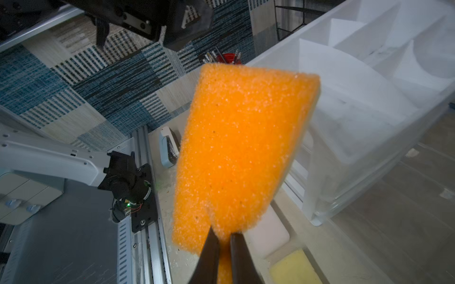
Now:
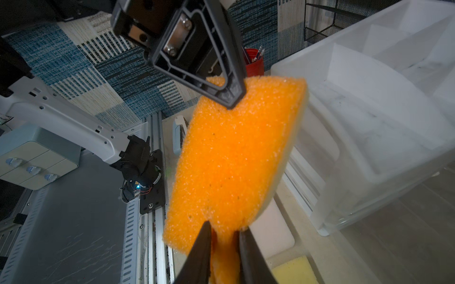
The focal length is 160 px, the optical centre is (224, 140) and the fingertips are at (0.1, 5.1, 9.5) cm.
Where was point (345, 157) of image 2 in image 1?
[319, 144]
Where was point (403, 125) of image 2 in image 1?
[368, 106]
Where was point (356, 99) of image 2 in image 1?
[326, 87]
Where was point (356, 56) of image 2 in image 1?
[320, 48]
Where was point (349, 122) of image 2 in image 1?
[322, 110]
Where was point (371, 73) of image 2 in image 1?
[334, 62]
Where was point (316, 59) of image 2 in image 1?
[285, 55]
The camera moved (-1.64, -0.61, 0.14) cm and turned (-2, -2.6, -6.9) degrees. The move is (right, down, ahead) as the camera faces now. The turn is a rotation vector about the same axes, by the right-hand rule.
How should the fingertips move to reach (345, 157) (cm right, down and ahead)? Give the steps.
In image 1: (319, 144)
Lens distortion: small
With the camera's turn undone = (319, 144) rotated by (2, 2.6, 6.9) degrees = (328, 151)
Parallax in x = 328 - 345 = -17 px
Pixels from centre = 328 - 224 = 104 px
Depth = (focal length * move right - pixels from centre * move ahead) / parallax = (160 * (-1.64) - 104 * 0.14) / (-17) = (-262.4 - 14.56) / (-17) = -276.96 / (-17) = 16.3 cm
Right of the camera ≈ 12.4 cm
Down from the camera ≈ 1.6 cm
Offset = (right, down, depth) - fingertips = (12.4, 1.6, 16.3) - (0.1, 5.1, 9.5) = (12.3, -3.5, 6.8) cm
Would the fingertips close on that exact spot? no
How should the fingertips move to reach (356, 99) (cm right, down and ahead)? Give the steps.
In image 1: (326, 87)
Lens distortion: small
With the camera's turn undone = (326, 87) rotated by (2, 2.6, 6.9) degrees = (344, 93)
Parallax in x = 344 - 356 = -12 px
Pixels from centre = 344 - 224 = 120 px
Depth = (focal length * move right - pixels from centre * move ahead) / parallax = (160 * (-1.64) - 120 * 0.14) / (-12) = (-262.4 - 16.8) / (-12) = -279.2 / (-12) = 23.3 cm
Right of the camera ≈ 19.2 cm
Down from the camera ≈ -5.7 cm
Offset = (right, down, depth) - fingertips = (19.2, -5.7, 23.3) - (0.1, 5.1, 9.5) = (19.1, -10.8, 13.8) cm
Would the fingertips close on that exact spot? no
